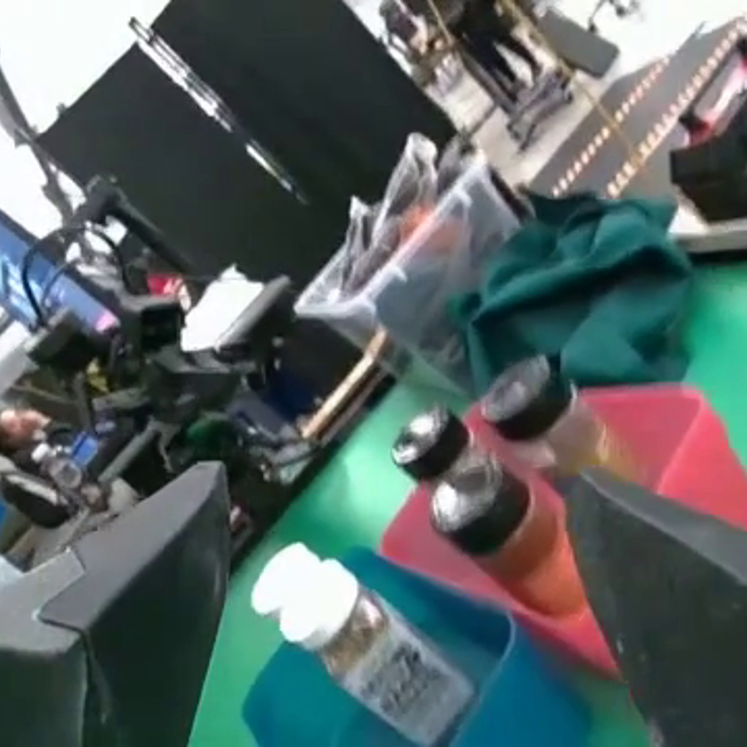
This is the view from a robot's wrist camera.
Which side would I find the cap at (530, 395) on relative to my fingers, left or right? Right
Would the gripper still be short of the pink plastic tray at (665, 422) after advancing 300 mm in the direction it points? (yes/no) No
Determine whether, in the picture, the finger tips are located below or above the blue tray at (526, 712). Above
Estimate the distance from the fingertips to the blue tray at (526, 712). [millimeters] 230 mm
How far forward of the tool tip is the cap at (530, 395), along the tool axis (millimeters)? 217 mm
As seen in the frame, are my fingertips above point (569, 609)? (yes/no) Yes
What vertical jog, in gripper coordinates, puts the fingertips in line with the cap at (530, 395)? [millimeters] Down 71 mm
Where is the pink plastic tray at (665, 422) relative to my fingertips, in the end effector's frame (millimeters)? Right 151 mm; down 81 mm; forward 205 mm
